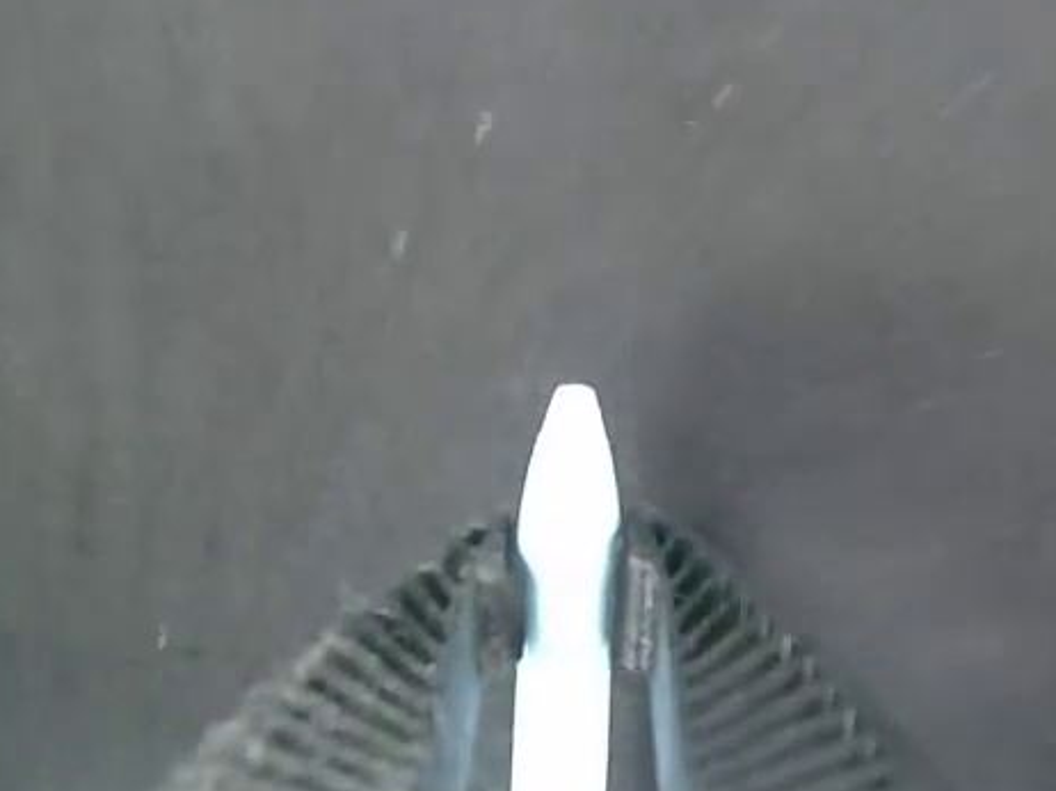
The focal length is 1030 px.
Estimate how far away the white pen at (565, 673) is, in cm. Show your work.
Real size: about 1.2 cm
Edges: (518, 672), (611, 674)
Size in the image = sqrt((611 - 518)^2 + (674 - 672)^2) = 93 px
Distance = focal length * real size / size in the image = 1030 * 1.2 / 93 = 13.3 cm
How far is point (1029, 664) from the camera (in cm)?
15.3
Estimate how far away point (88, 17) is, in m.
0.128
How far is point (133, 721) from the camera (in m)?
0.158
